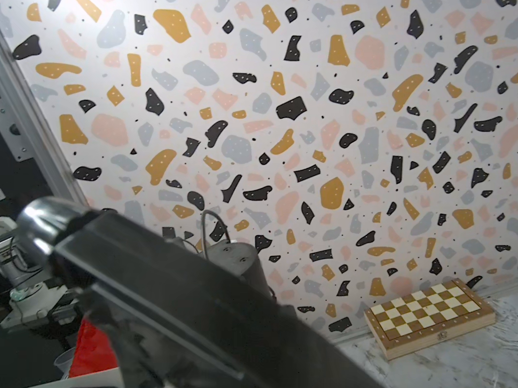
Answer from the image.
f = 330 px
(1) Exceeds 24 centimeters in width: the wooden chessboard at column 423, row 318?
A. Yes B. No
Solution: B
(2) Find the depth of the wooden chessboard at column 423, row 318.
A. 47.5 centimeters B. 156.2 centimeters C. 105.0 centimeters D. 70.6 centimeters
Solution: D
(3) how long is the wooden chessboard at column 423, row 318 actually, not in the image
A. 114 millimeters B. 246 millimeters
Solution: B
